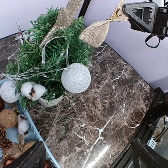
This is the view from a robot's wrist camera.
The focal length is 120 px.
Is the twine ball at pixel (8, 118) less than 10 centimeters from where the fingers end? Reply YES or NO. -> NO
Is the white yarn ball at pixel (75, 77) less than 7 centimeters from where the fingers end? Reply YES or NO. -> NO
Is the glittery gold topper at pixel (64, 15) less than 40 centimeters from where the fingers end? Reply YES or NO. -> YES
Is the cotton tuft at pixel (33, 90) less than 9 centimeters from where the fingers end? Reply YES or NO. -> NO
